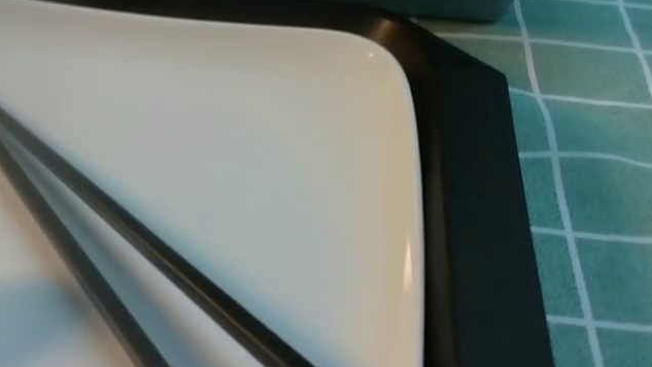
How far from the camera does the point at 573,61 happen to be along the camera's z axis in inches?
16.19

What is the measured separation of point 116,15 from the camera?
0.367 metres

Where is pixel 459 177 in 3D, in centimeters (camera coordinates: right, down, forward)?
(4.2, -0.2, 29.6)

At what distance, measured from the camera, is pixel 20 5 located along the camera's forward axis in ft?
1.192

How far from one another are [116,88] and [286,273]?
11.1 cm

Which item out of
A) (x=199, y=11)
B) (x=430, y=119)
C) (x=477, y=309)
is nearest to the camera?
(x=477, y=309)

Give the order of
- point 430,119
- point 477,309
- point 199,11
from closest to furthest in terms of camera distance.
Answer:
point 477,309 < point 430,119 < point 199,11

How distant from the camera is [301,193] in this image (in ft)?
1.022

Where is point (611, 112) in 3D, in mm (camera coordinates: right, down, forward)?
(114, -28, 386)

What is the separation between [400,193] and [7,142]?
0.452 ft

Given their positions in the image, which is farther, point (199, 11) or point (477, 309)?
point (199, 11)

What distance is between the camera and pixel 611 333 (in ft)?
0.982

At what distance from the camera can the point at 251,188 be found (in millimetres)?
313

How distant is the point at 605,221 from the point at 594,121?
59 mm

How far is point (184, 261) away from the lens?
275mm

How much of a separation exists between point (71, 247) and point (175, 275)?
3.3 centimetres

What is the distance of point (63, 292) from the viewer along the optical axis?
27.6 cm

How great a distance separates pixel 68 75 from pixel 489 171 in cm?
16.1

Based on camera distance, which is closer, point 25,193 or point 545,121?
point 25,193

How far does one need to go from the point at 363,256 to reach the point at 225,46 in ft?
0.382

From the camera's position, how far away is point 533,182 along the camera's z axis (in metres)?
0.351

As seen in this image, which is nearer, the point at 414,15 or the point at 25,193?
the point at 25,193

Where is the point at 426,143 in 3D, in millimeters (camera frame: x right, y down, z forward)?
(34, -13, 316)
